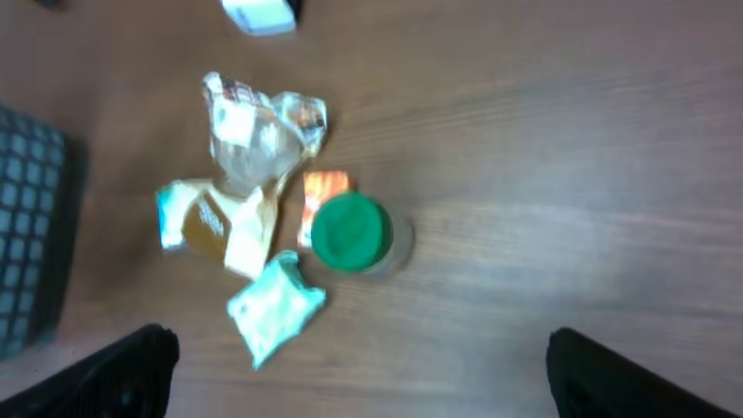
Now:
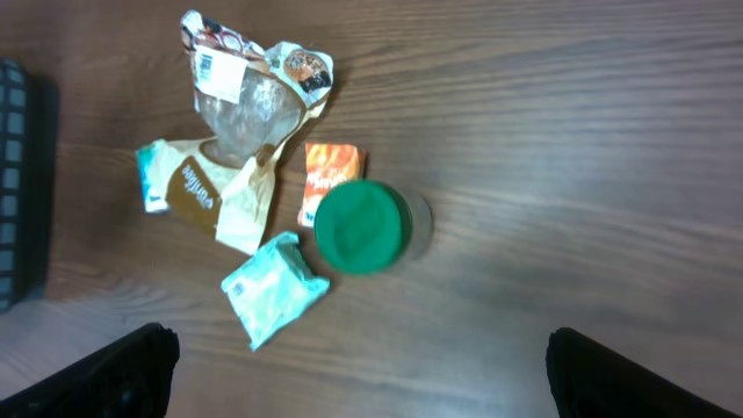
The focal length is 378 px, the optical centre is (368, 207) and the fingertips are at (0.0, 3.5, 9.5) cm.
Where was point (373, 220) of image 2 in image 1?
[360, 221]
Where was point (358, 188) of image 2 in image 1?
[346, 198]
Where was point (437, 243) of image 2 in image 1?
[418, 254]
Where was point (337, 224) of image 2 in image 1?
[329, 228]
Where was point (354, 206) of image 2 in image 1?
[344, 212]
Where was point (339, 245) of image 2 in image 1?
[331, 246]
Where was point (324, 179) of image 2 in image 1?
[319, 201]
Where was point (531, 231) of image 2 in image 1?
[503, 235]
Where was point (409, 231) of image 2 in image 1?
[390, 230]
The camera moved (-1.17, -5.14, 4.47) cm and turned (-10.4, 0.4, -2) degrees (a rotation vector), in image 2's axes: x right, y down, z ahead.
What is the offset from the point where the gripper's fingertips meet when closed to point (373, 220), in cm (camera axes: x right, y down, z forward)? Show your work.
Match in image 1: (360, 221)
Lens distortion: small
Without the rotation = (360, 221) rotated by (10.4, -0.4, 2) degrees = (358, 152)
Shift in y = 152 - 220 = -68 px
Pixels from centre = 152 - 207 = -55 px
Depth = (focal length * move down - pixels from centre * move ahead) / shift = (378 * (-5.14) - (-55) * 4.47) / (-68) = (-1942.92 - (-245.85)) / (-68) = -1697.07 / (-68) = 25.0 cm
Right of the camera = (x - centre x) * depth / focal length = (373 - 368) * 25.0 / 378 = 0.3 cm
Down from the camera = (y - centre y) * depth / focal length = (220 - 207) * 25.0 / 378 = 0.9 cm
Offset = (right, down, depth) - fingertips = (0.3, 0.9, 25.0) - (0.0, 3.5, 9.5) = (0.3, -2.6, 15.5) cm
Between the fingers? no
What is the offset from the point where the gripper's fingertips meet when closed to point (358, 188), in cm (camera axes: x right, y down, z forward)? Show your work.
Match in image 1: (346, 198)
Lens distortion: small
Without the rotation = (346, 198) rotated by (10.4, -0.4, 2) degrees = (344, 127)
Shift in y = 127 - 188 = -61 px
Pixels from centre = 127 - 207 = -80 px
Depth = (focal length * move down - pixels from centre * move ahead) / shift = (378 * (-5.14) - (-80) * 4.47) / (-61) = (-1942.92 - (-357.6)) / (-61) = -1585.32 / (-61) = 26.0 cm
Right of the camera = (x - centre x) * depth / focal length = (358 - 368) * 26.0 / 378 = -0.7 cm
Down from the camera = (y - centre y) * depth / focal length = (188 - 207) * 26.0 / 378 = -1.3 cm
Offset = (right, down, depth) - fingertips = (-0.7, -1.3, 26.0) - (0.0, 3.5, 9.5) = (-0.7, -4.8, 16.5) cm
Between the fingers? no
